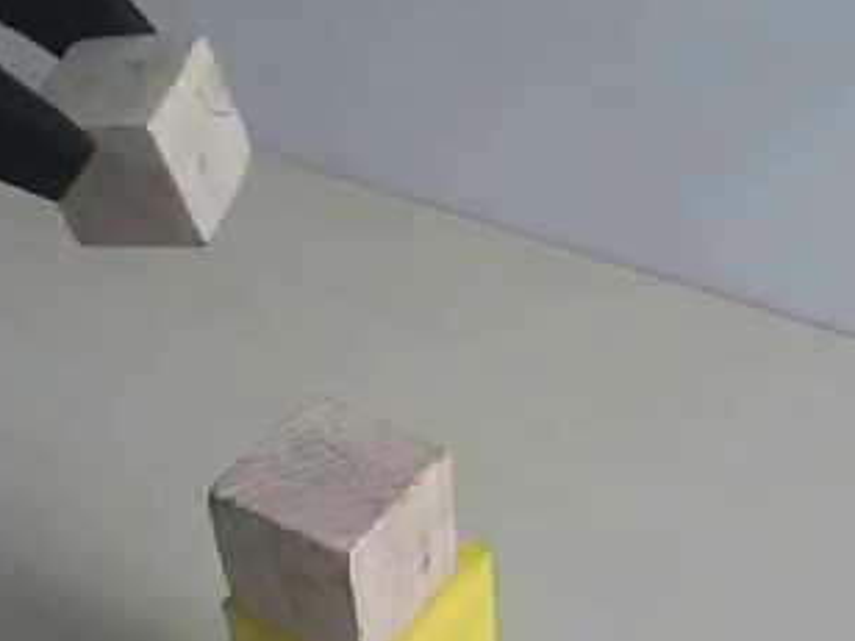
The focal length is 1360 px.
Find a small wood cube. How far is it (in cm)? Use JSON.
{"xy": [334, 517], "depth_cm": 37.0}
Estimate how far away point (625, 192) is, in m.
0.77
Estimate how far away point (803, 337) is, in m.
0.75
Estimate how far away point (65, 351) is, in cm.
75.0
